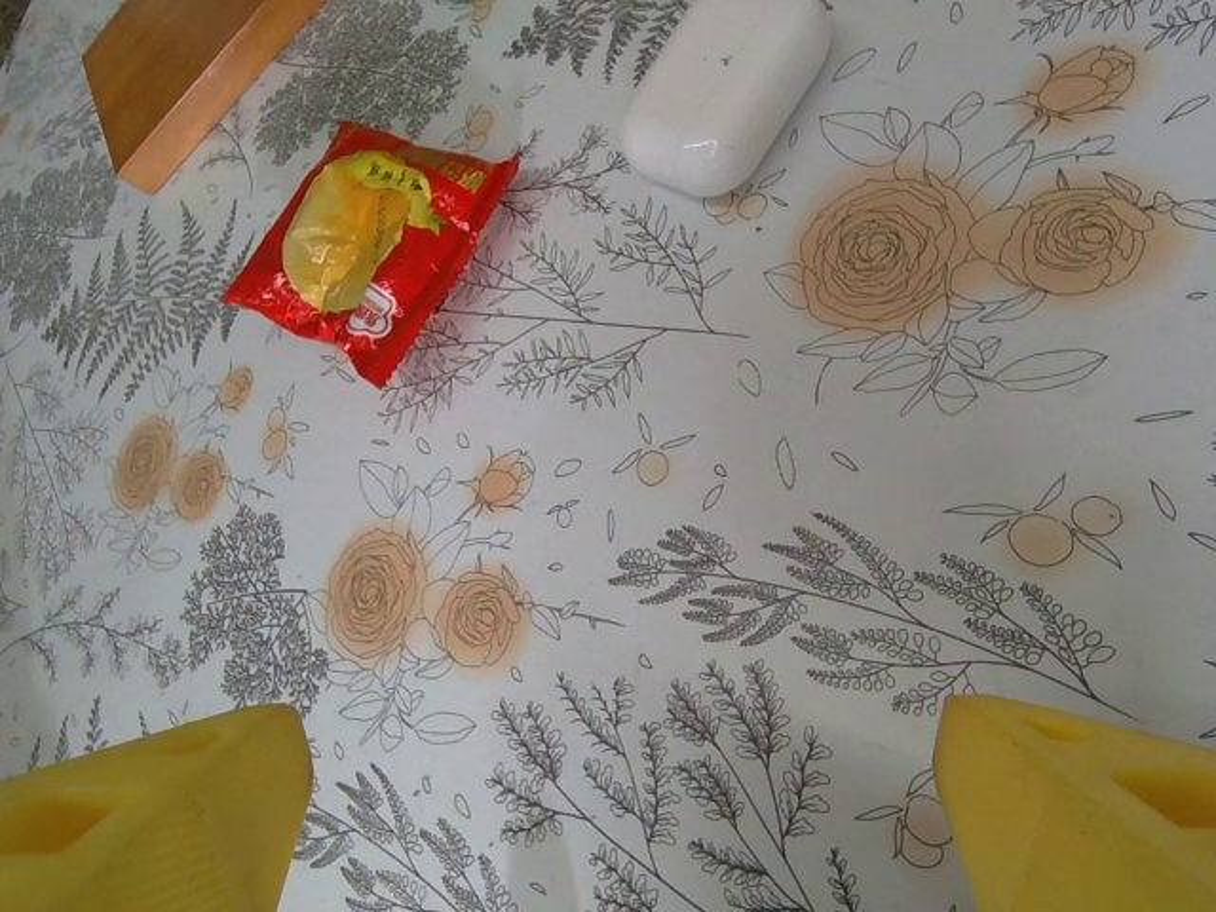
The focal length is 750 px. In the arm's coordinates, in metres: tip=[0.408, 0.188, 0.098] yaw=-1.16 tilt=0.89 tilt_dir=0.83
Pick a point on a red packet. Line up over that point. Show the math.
Red packet: at (373, 242)
Going straight down, the gripper lands at: (791, 731)
Error right in the image ≈ -0.119 m
Error up in the image ≈ 0.157 m
Image right, in the arm's axes = (cos(yaw), sin(yaw)) = (cos(-1.16), sin(-1.16)) = (0.399, -0.917)
Image up, in the arm's axes = (-sin(yaw), cos(yaw)) = (0.917, 0.399)
Move = error right * image right + error up * image up = -0.119 * (0.399, -0.917) + 0.157 * (0.917, 0.399) = (0.096, 0.172) m
New position = tip + move = (0.408, 0.188) + (0.096, 0.172) = (0.504, 0.360) m
Length of the move = sqrt(0.096^2 + 0.172^2) = 0.197 m
Lined up before the move (within 0.02 m)? 0.197 >= 0.02, so no
